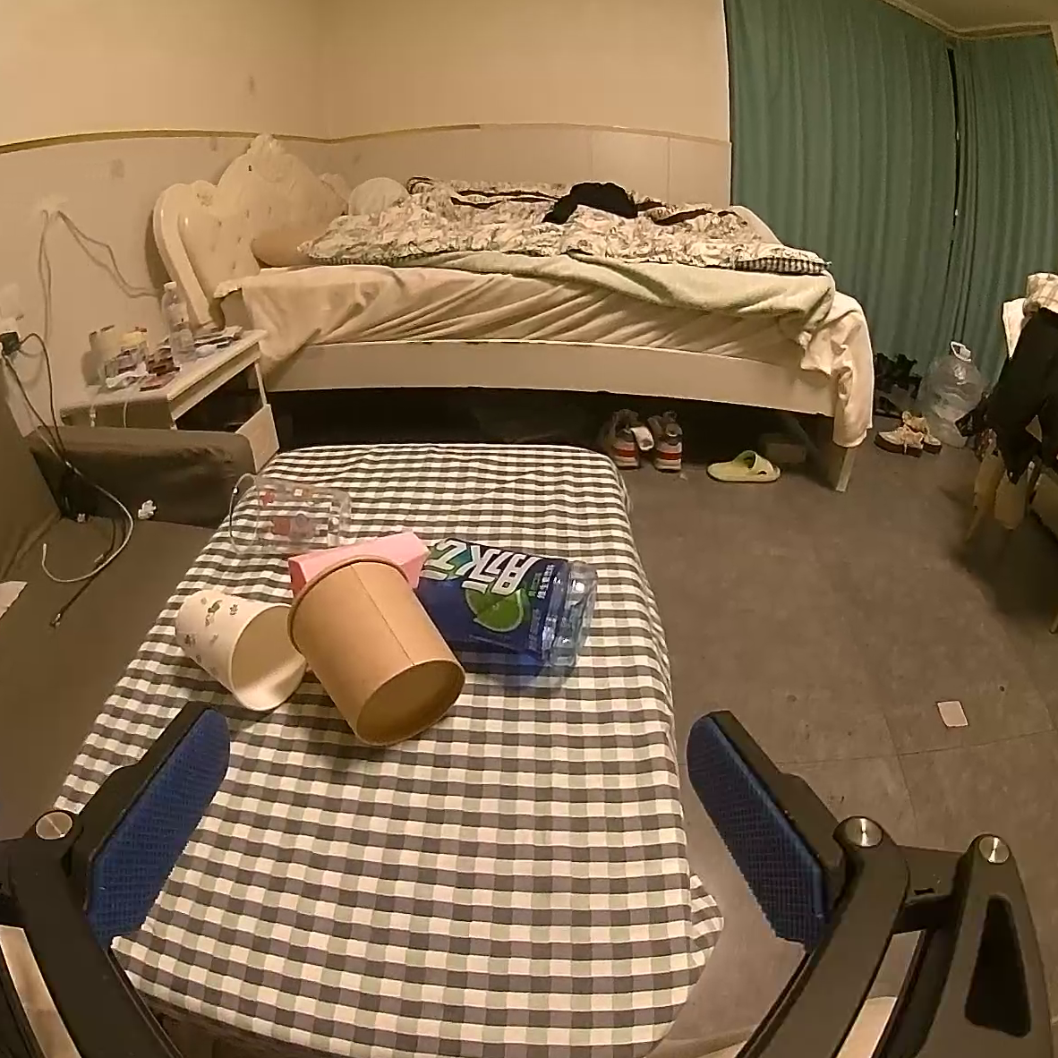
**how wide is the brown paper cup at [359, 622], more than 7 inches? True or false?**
False.

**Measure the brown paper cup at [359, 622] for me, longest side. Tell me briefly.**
Probably 4.5 inches.

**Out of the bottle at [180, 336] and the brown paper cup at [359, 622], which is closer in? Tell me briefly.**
The brown paper cup.

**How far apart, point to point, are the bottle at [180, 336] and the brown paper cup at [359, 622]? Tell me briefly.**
roughly 46.9 inches

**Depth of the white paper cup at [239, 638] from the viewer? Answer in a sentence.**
The camera is 12.4 inches from the white paper cup at [239, 638].

